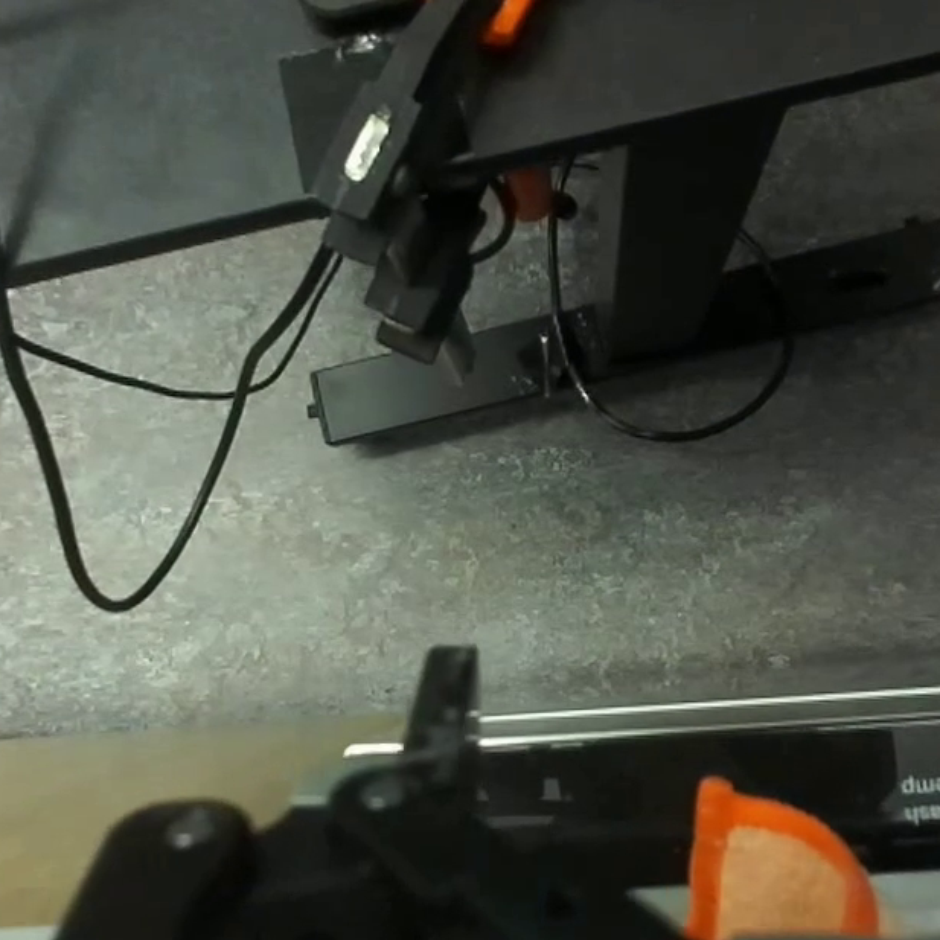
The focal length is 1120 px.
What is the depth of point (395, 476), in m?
1.109
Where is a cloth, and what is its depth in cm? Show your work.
Position in the image: (782, 882)
Edges: (689, 863), (860, 863)
Apparent span = 860 - 689 = 171 px
Physical span ≈ 2.8 cm
Depth = focal length · physical span / apparent span = 1120 · 2.8 / 171 = 18.3 cm
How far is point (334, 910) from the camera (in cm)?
11.4
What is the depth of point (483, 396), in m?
1.026
